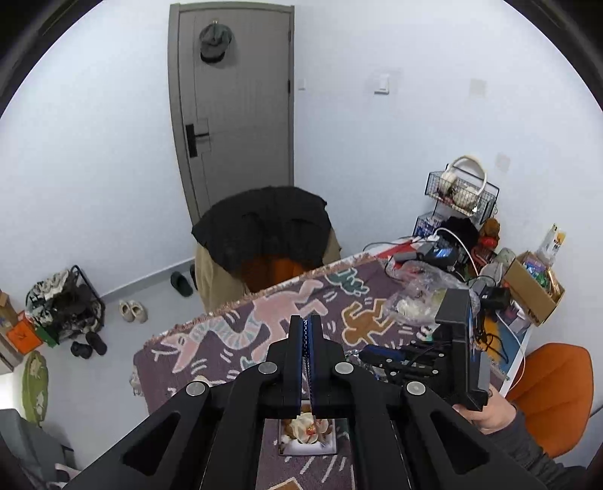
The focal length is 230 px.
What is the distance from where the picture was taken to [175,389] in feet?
1.335

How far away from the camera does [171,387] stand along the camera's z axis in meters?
0.408

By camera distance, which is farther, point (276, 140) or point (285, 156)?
point (285, 156)

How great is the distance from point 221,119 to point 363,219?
114.7 cm

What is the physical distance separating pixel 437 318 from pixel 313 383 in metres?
0.164

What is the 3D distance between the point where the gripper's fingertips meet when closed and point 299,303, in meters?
0.494

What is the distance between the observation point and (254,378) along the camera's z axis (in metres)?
0.072

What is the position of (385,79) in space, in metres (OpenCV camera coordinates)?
(0.383, -0.854, 0.786)

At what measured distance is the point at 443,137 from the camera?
2.336 feet

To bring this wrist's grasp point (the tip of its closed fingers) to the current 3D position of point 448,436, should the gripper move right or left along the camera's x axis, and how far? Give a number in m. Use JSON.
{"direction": "right", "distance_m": 0.045}

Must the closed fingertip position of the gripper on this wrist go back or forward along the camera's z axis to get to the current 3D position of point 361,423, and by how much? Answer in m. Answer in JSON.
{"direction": "back", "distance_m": 0.079}

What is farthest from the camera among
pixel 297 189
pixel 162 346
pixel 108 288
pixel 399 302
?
pixel 108 288

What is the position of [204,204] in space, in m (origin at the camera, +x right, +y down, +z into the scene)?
(-0.730, -0.422, 1.564)

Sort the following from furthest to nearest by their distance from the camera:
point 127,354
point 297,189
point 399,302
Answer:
point 127,354
point 297,189
point 399,302

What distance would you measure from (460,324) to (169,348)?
1.917 feet

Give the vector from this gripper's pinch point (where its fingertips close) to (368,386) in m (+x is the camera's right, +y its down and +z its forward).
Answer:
(0.022, 0.007, -0.064)

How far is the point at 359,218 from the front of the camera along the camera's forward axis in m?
1.365

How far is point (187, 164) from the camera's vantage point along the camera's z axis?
1317 millimetres

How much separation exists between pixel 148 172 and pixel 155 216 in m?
0.330

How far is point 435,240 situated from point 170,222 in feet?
5.391

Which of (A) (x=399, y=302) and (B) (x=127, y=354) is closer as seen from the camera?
(A) (x=399, y=302)

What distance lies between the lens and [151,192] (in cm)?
127.5

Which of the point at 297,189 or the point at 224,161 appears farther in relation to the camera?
the point at 224,161

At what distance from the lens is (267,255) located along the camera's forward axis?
34.57 inches

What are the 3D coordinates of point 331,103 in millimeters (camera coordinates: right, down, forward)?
(166, -958, 1157)

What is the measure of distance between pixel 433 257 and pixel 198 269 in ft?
2.497

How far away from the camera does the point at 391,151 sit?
0.975 meters
